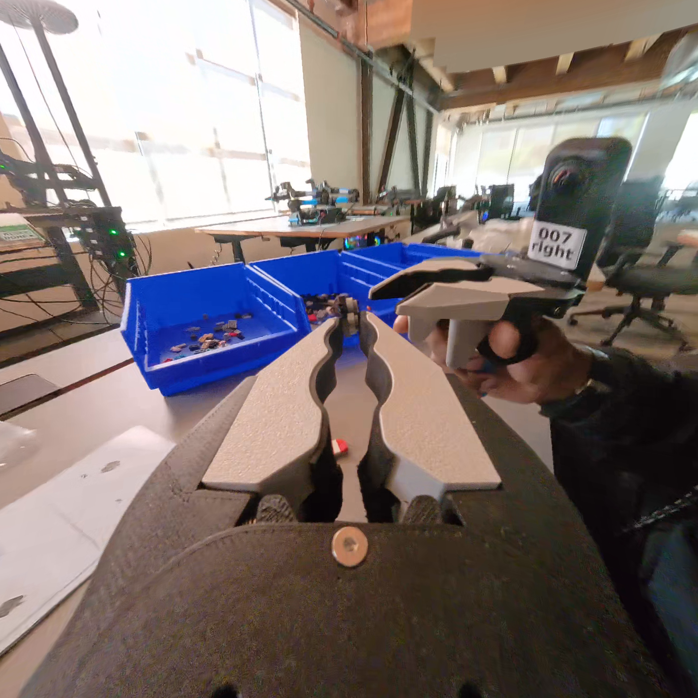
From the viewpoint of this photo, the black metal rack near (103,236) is 115.8 centimetres away.
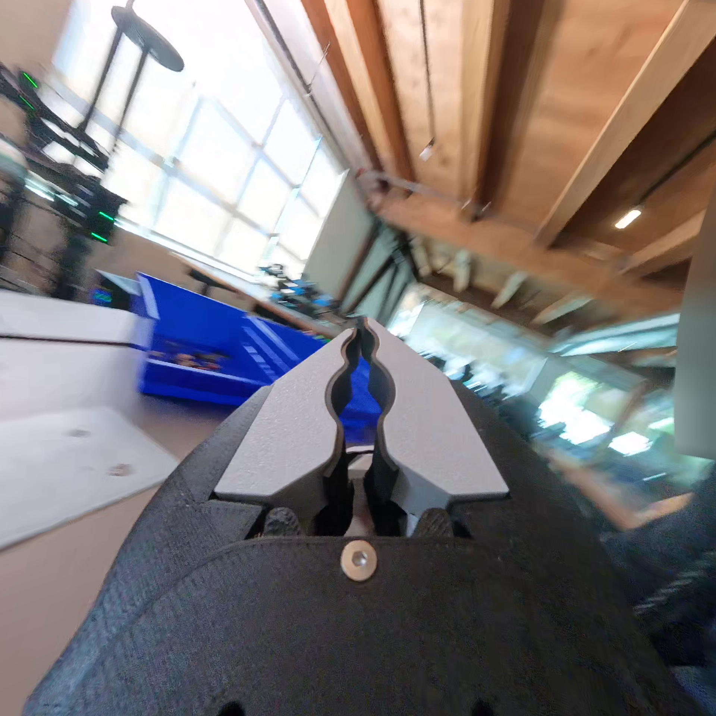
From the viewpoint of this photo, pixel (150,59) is 209.3 centimetres away.
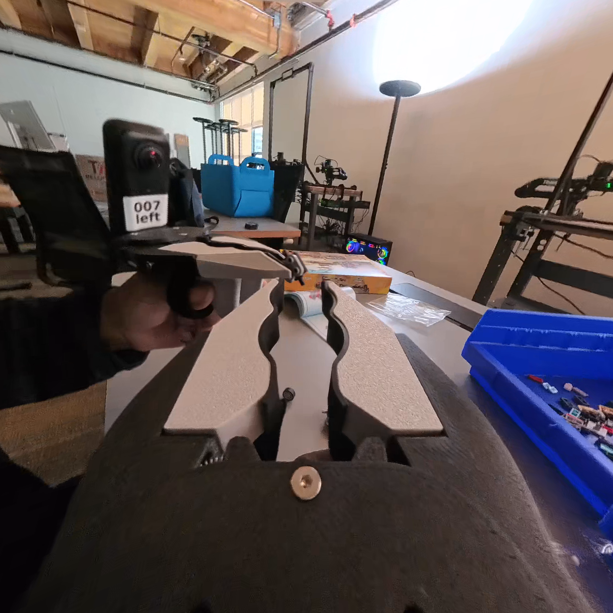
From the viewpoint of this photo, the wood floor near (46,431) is 101.8 centimetres away.
